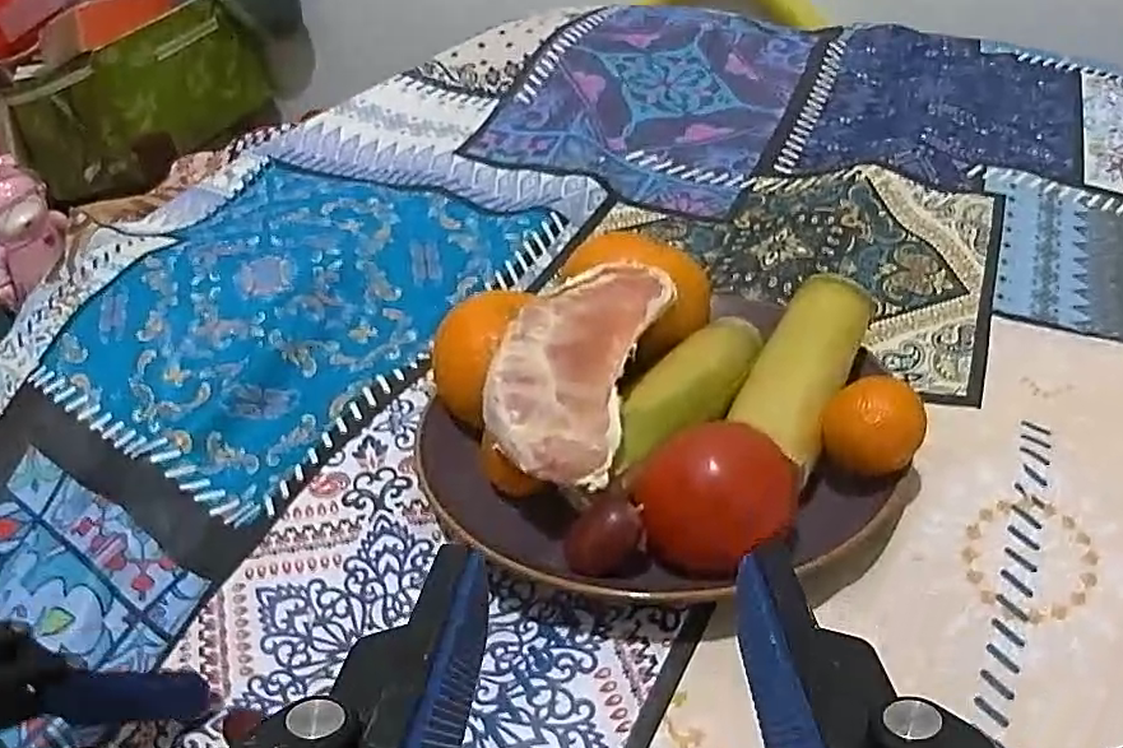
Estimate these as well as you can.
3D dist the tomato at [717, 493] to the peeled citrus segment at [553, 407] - 60 mm
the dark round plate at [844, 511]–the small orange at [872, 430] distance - 30 mm
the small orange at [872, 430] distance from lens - 258 mm
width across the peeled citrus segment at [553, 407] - 42 mm
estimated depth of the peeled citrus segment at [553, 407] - 255 mm
